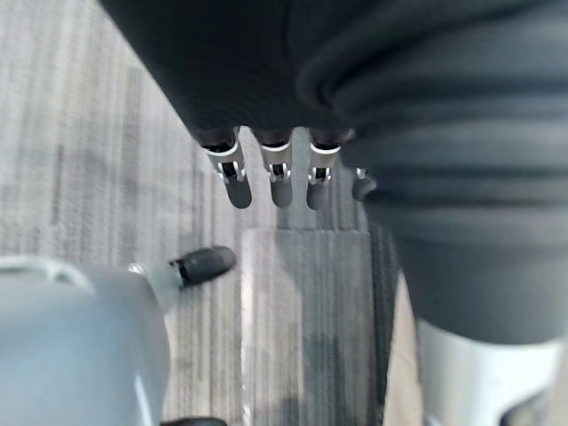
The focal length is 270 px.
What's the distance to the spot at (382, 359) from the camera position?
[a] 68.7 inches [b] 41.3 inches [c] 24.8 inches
c
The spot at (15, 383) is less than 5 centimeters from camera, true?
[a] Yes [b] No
b
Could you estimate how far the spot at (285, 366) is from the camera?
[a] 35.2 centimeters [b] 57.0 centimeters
b
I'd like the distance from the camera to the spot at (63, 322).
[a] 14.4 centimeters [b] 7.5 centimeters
a
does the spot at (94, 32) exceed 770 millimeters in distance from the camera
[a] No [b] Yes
a
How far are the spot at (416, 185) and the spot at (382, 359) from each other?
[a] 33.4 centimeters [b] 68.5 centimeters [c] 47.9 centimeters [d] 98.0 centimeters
b
